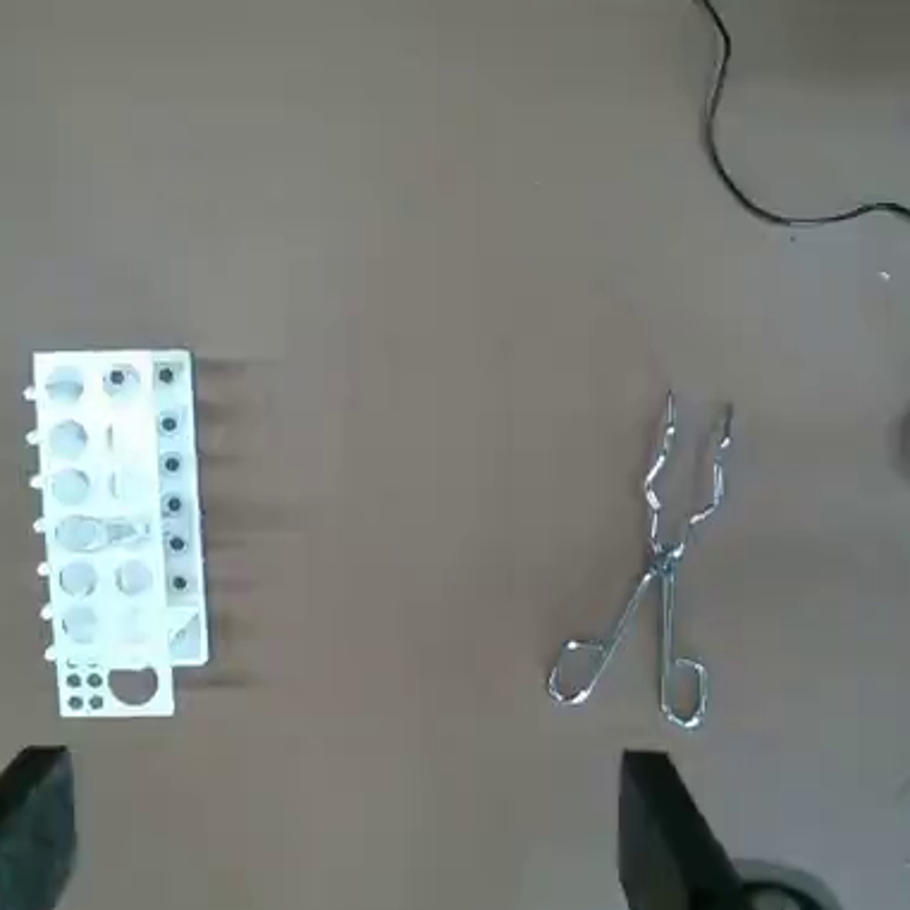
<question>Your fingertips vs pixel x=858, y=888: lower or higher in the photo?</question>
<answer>higher</answer>
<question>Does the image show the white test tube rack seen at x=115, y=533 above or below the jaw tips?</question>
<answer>above</answer>
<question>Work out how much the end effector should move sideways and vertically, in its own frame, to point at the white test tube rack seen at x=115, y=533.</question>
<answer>left: 6.7 in, then down: 1.7 in</answer>
